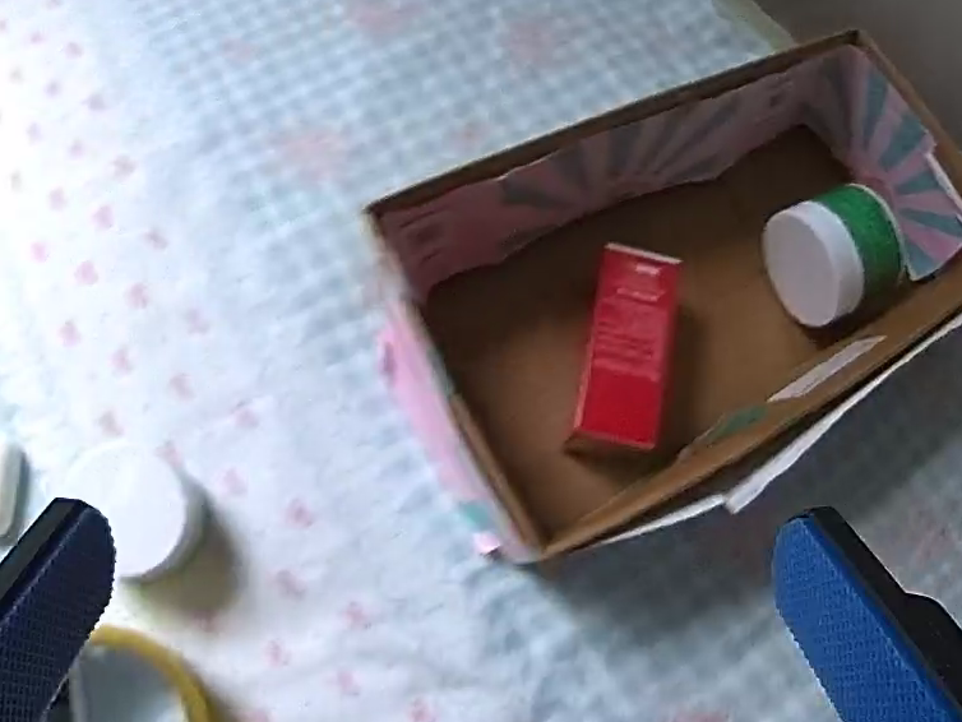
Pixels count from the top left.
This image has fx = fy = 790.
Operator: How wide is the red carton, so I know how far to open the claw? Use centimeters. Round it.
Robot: 4
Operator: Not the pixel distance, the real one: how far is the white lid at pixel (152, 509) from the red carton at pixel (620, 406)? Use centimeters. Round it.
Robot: 23
